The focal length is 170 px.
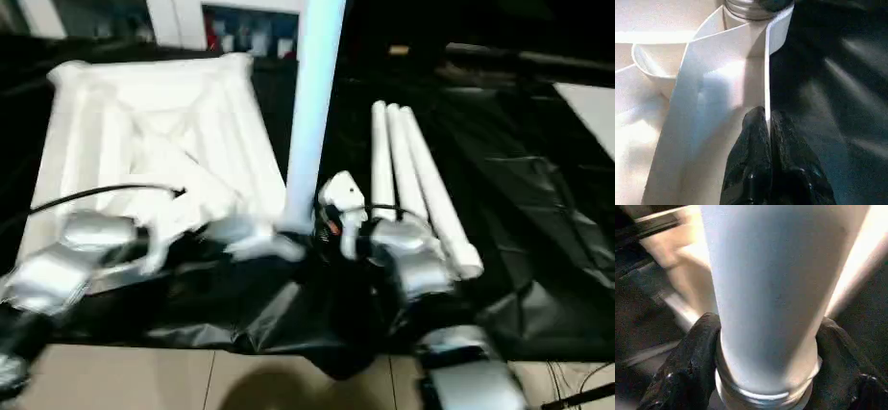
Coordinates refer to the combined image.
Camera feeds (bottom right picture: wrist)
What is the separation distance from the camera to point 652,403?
55 mm

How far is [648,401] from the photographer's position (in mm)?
55
